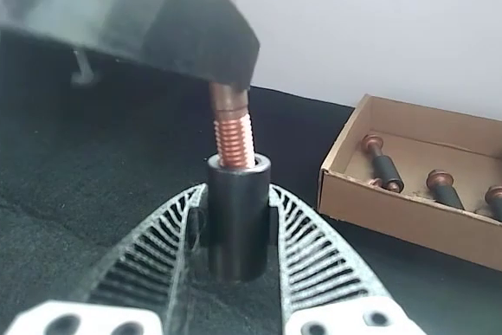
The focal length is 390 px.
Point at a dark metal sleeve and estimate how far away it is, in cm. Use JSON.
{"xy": [237, 191], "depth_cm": 11.5}
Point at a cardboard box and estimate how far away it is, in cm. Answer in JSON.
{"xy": [484, 151], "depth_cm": 35.8}
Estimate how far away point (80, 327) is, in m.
0.073
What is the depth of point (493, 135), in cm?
34.9
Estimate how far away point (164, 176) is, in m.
0.353
